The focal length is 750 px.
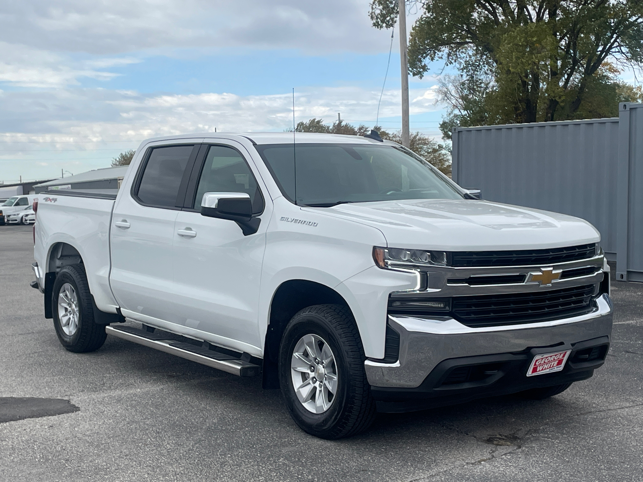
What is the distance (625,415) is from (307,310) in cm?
234

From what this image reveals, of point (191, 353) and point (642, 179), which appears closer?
point (191, 353)

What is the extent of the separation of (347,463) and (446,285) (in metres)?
1.17

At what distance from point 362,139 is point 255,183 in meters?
1.29

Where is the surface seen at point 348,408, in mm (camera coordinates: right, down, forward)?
(160, 1003, 4512)

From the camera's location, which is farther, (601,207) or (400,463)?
(601,207)

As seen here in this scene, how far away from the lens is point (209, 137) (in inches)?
238

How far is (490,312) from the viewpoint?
4352 millimetres

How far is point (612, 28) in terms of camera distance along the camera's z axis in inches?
1118

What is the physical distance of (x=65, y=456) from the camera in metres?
4.46

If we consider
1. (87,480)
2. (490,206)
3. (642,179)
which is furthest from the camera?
(642,179)

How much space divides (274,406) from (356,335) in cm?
137

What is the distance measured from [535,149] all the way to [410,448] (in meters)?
10.9

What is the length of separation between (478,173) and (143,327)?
10211 mm

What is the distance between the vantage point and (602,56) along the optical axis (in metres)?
29.5

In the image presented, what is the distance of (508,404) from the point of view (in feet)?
18.1

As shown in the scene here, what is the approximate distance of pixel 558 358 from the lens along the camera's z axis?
4.54m

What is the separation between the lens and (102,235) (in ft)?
22.3

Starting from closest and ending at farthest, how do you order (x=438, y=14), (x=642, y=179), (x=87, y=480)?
(x=87, y=480)
(x=642, y=179)
(x=438, y=14)

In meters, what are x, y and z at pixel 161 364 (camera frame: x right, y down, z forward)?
(-1.48, 1.14, 6.95)

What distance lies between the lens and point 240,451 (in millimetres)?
4527

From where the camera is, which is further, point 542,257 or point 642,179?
point 642,179

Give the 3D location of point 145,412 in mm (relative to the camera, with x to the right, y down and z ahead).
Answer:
(-1255, 1224, 5387)
